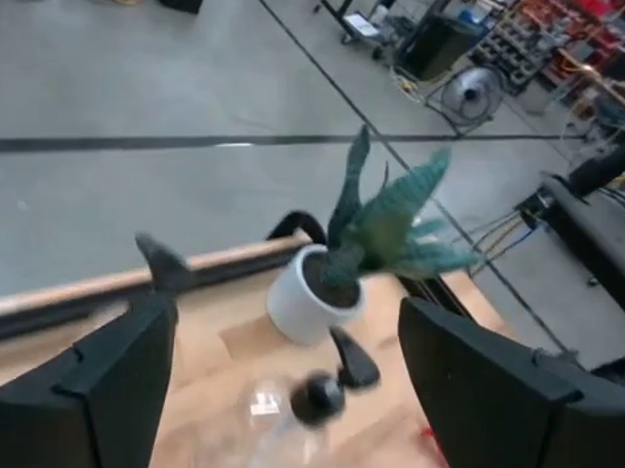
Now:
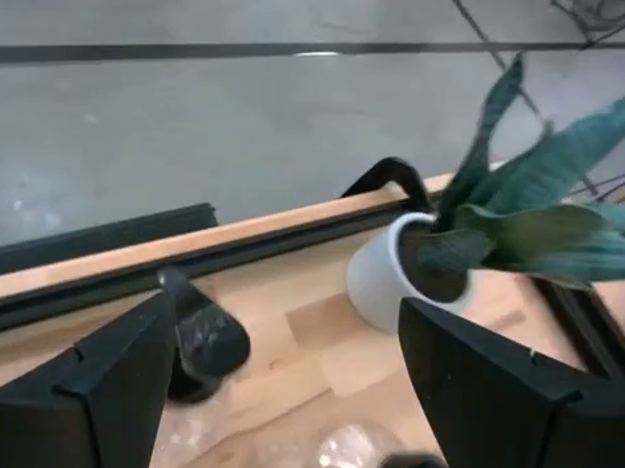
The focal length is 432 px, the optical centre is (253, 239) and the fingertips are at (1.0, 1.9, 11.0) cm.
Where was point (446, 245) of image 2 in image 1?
[336, 261]
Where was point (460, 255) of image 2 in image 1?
[346, 267]
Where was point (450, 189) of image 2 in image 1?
[334, 219]
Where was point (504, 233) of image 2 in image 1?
[370, 241]
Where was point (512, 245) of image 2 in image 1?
[377, 250]
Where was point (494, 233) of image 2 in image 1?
[363, 242]
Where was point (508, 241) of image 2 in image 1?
[373, 248]
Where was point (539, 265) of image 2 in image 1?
[398, 265]
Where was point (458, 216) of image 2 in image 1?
[342, 238]
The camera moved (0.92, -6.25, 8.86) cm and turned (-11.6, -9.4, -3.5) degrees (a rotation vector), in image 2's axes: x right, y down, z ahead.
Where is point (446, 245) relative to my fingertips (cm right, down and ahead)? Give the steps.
In image 1: (336, 261)
Lens distortion: small
Corrected for the turn = (336, 261) rotated by (11.6, 9.4, 3.5) degrees = (415, 179)
Parallax in y = 179 - 245 = -66 px
Pixels from centre = 179 - 239 = -60 px
Depth = (focal length * move down - pixels from centre * move ahead) / parallax = (432 * (-6.25) - (-60) * 8.86) / (-66) = (-2700 - (-531.6)) / (-66) = -2168.4 / (-66) = 32.9 cm
Right of the camera = (x - centre x) * depth / focal length = (446 - 253) * 32.9 / 432 = 14.7 cm
Down from the camera = (y - centre y) * depth / focal length = (245 - 239) * 32.9 / 432 = 0.5 cm
From the fingertips = (right, down, depth) - fingertips = (14.7, 0.5, 32.9) - (1.0, 1.9, 11.0) = (13.7, -1.4, 21.9) cm
Between the fingers? no
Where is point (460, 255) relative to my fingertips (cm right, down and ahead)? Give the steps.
In image 1: (346, 267)
Lens distortion: small
Corrected for the turn = (346, 267) rotated by (11.6, 9.4, 3.5) degrees = (425, 186)
Parallax in y = 186 - 255 = -69 px
Pixels from centre = 186 - 239 = -53 px
Depth = (focal length * move down - pixels from centre * move ahead) / parallax = (432 * (-6.25) - (-53) * 8.86) / (-69) = (-2700 - (-469.58)) / (-69) = -2230.42 / (-69) = 32.3 cm
Right of the camera = (x - centre x) * depth / focal length = (460 - 253) * 32.3 / 432 = 15.5 cm
Down from the camera = (y - centre y) * depth / focal length = (255 - 239) * 32.3 / 432 = 1.2 cm
From the fingertips = (right, down, depth) - fingertips = (15.5, 1.2, 32.3) - (1.0, 1.9, 11.0) = (14.5, -0.7, 21.3) cm
Between the fingers? no
